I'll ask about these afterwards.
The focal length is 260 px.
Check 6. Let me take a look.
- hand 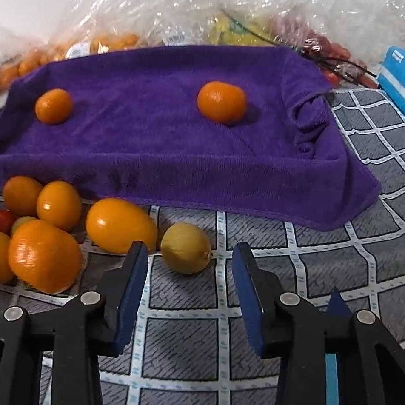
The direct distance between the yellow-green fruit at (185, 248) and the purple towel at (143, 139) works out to 12 centimeters.
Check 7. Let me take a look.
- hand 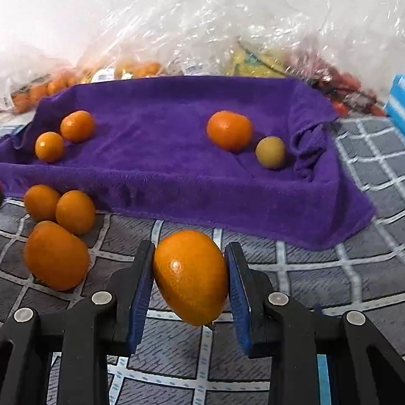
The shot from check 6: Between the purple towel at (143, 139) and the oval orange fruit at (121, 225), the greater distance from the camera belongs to the purple towel.
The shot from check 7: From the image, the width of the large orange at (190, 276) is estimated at 3 centimeters.
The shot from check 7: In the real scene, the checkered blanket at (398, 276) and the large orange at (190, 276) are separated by 13 centimeters, point to point.
